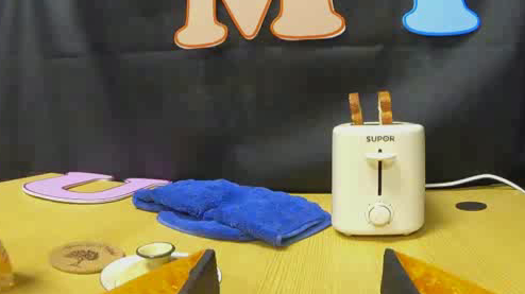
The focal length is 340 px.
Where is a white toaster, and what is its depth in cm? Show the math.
Position in the image: (378, 176)
Edges: (332, 178), (424, 178)
Span in pixels = 424 − 332 = 92 px
True span ≈ 13.0 cm
Depth = focal length × true span / span in pixels = 340 × 13.0 / 92 = 48.0 cm
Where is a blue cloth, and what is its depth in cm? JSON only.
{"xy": [230, 210], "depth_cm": 49.4}
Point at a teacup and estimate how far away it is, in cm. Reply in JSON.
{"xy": [153, 257], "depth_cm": 19.7}
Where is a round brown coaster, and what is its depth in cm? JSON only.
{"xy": [85, 257], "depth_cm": 31.3}
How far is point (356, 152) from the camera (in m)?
0.454
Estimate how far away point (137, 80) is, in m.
0.808
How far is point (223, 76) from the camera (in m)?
0.770
